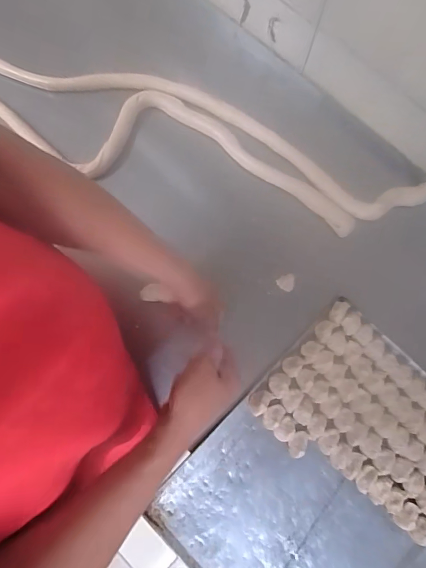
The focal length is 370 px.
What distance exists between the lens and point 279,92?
2.519ft

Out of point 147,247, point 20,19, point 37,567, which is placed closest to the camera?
point 37,567

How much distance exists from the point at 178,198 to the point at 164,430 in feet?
1.464

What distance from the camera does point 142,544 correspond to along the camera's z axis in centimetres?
130.2

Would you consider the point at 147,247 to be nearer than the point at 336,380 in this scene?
Yes

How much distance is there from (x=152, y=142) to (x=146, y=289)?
306mm

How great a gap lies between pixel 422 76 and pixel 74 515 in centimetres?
73.3

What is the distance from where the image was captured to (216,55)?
83.5cm

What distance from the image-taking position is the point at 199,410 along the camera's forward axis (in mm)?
409

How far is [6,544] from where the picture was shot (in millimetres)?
334

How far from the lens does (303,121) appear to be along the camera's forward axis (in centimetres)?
77.1

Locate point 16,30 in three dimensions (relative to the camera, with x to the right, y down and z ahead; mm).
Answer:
(-473, -611, 897)

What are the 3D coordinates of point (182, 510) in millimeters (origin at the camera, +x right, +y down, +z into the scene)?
(-44, 332, 545)

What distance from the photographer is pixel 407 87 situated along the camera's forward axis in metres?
0.600

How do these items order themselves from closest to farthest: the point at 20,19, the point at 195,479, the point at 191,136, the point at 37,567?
the point at 37,567 → the point at 195,479 → the point at 191,136 → the point at 20,19

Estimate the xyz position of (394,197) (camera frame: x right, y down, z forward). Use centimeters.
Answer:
(30.6, -14.7, 63.1)

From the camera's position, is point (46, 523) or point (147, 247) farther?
point (147, 247)

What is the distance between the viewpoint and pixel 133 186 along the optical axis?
27.83 inches

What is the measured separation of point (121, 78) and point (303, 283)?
0.505 metres

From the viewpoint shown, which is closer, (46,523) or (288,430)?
(46,523)

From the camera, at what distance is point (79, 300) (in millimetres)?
361

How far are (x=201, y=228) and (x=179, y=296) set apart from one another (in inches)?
8.32

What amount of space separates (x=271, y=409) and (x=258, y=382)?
4.5 cm
